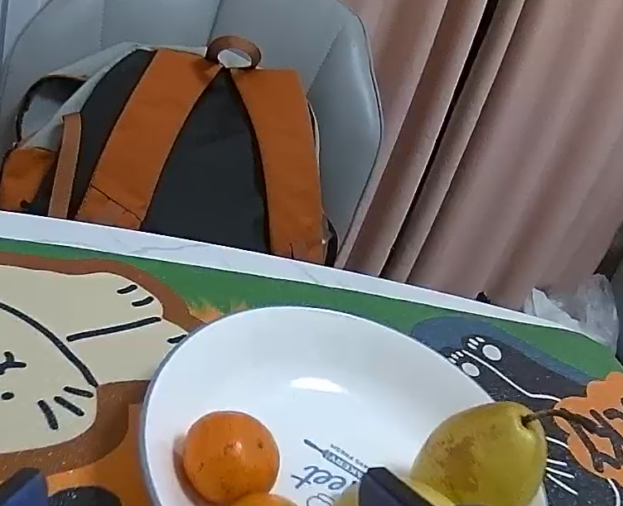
which is nearer, point (584, 445) or point (112, 479) point (112, 479)
Please report the distance between the lens and point (398, 196). (Unit: centimeters) roughly 168.9 cm
What distance separates point (618, 95) from the camera in centimeters? roughly 165.5 cm
Tell me by how much point (120, 56) is farther from the camera than point (499, 354). (Unit: centimeters) roughly 23.0 cm
